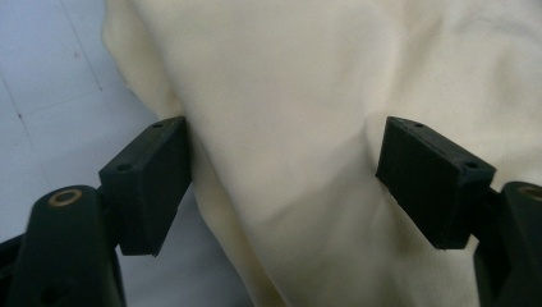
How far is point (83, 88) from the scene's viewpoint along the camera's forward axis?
4.31 inches

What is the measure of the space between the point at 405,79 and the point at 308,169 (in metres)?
0.05

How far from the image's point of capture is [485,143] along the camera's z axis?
9.3cm

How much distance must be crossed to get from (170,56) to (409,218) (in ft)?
0.28

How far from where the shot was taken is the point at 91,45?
11.3 cm

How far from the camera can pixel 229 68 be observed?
76mm

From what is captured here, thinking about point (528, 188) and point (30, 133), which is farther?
point (30, 133)

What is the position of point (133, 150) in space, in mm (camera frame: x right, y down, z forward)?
(-37, -1, 74)

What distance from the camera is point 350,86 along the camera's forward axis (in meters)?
0.09

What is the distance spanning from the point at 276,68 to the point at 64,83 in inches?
3.43

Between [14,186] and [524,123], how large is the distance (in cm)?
17.9

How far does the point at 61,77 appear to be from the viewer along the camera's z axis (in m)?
0.11

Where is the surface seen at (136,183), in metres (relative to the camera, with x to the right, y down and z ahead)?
(-0.032, 0.007, 0.065)

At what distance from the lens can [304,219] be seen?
0.259 feet

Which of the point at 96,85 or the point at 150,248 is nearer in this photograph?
the point at 150,248

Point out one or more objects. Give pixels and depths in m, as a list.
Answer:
- cloth (288, 159): 0.080 m

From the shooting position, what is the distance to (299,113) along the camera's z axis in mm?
83

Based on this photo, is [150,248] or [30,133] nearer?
[150,248]
